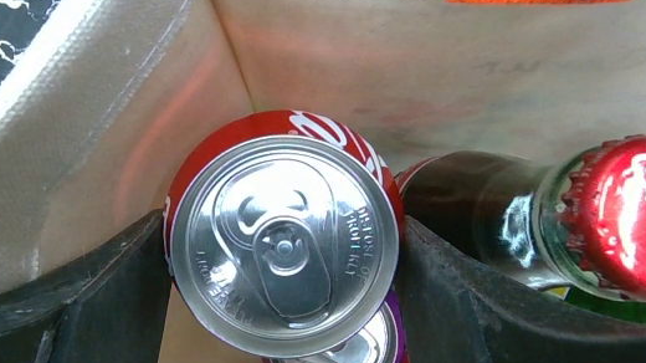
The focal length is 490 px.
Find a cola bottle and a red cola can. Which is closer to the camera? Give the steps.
Cola bottle: at (599, 223), depth ≈ 7.7 cm
Red cola can: at (283, 216), depth ≈ 11.2 cm
Depths: 7.7 < 11.2
Answer: cola bottle
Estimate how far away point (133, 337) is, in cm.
10.5
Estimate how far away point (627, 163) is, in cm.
7.7
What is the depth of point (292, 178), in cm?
11.2
